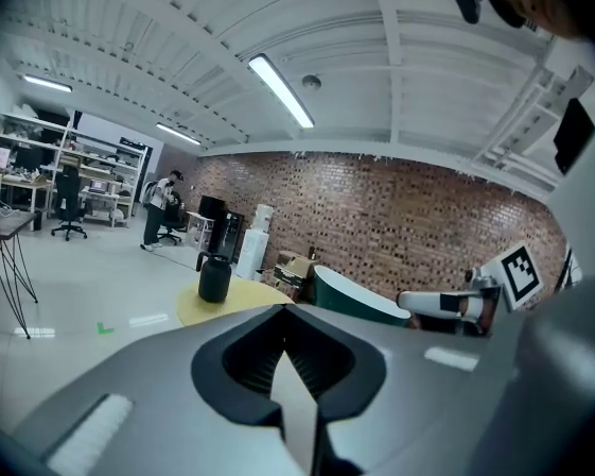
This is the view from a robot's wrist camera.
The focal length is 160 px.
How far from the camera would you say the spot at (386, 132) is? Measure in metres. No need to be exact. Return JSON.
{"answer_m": 2.0}
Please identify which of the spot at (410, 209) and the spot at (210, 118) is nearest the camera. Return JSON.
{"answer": "spot at (410, 209)"}
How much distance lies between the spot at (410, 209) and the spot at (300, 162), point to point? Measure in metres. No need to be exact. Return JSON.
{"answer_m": 1.9}
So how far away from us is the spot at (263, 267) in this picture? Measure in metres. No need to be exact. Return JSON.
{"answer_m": 2.9}
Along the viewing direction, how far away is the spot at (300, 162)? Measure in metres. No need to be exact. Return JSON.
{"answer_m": 2.6}
